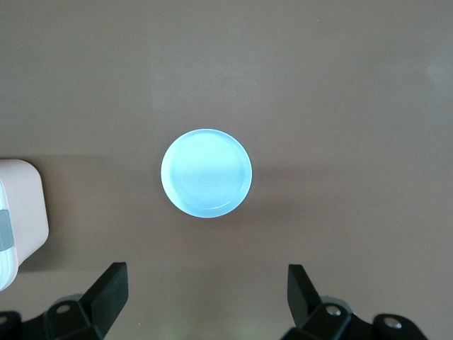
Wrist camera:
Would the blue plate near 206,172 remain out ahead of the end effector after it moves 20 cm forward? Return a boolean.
True
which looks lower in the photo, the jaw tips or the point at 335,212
The jaw tips
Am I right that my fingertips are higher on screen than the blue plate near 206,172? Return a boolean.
False
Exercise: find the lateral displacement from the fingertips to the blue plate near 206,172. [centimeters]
3.1 cm to the left
